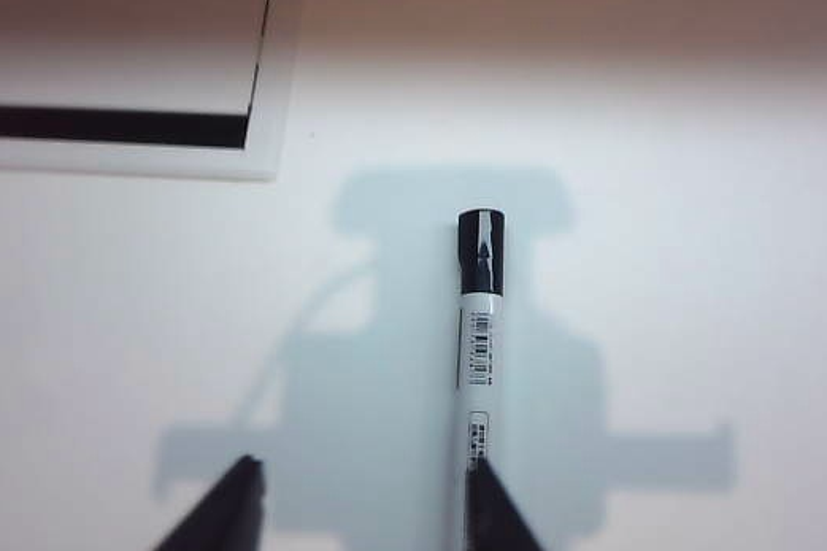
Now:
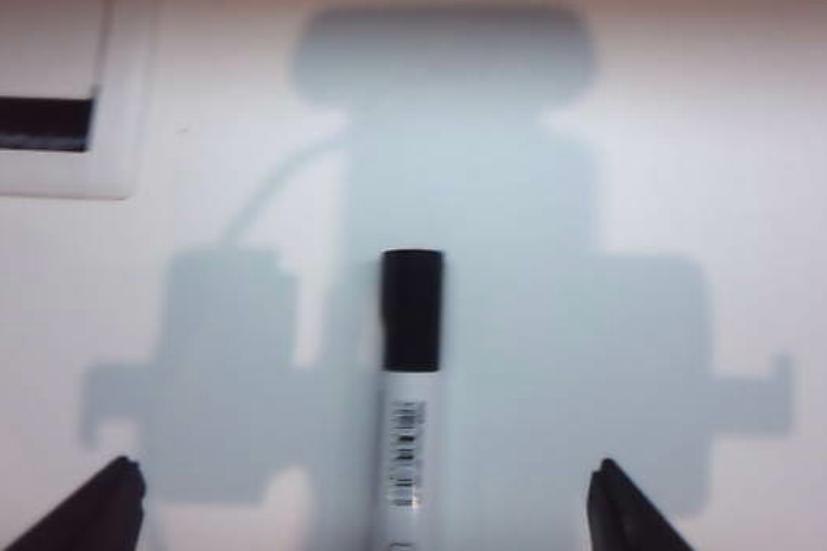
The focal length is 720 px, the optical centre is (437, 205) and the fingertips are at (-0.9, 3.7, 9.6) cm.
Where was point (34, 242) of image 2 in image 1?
[203, 210]
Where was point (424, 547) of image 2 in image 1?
[494, 422]
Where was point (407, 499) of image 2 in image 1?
[482, 380]
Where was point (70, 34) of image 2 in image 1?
[232, 71]
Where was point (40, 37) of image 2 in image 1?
[211, 74]
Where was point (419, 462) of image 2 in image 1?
[490, 354]
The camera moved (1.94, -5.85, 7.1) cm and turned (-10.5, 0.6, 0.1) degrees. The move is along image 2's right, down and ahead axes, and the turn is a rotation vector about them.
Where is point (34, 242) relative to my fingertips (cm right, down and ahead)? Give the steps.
Match in image 1: (203, 210)
Lens distortion: small
With the camera's turn undone = (203, 210) rotated by (10.5, -0.6, -0.1) degrees = (191, 77)
Parallax in y = 77 - 242 = -165 px
Pixels from centre = 77 - 205 = -128 px
Depth = (focal length * move down - pixels from centre * move ahead) / parallax = (720 * (-5.85) - (-128) * 7.1) / (-165) = (-4212 - (-908.8)) / (-165) = -3303.2 / (-165) = 20.0 cm
Right of the camera = (x - centre x) * depth / focal length = (34 - 437) * 20.0 / 720 = -11.2 cm
Down from the camera = (y - centre y) * depth / focal length = (242 - 205) * 20.0 / 720 = 1.0 cm
From the fingertips = (right, down, depth) - fingertips = (-11.2, 1.0, 20.0) - (-0.9, 3.7, 9.6) = (-10.3, -2.7, 10.4) cm
Between the fingers? no
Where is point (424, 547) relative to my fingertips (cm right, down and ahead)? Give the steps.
Match in image 1: (494, 422)
Lens distortion: small
With the camera's turn undone = (494, 422) rotated by (10.5, -0.6, -0.1) degrees = (485, 284)
Parallax in y = 284 - 547 = -263 px
Pixels from centre = 284 - 205 = 79 px
Depth = (focal length * move down - pixels from centre * move ahead) / parallax = (720 * (-5.85) - 79 * 7.1) / (-263) = (-4212 - 560.9) / (-263) = -4772.9 / (-263) = 18.1 cm
Right of the camera = (x - centre x) * depth / focal length = (424 - 437) * 18.1 / 720 = -0.3 cm
Down from the camera = (y - centre y) * depth / focal length = (547 - 205) * 18.1 / 720 = 8.6 cm
From the fingertips = (right, down, depth) - fingertips = (-0.3, 8.6, 18.1) - (-0.9, 3.7, 9.6) = (0.6, 4.9, 8.5) cm
Between the fingers? no
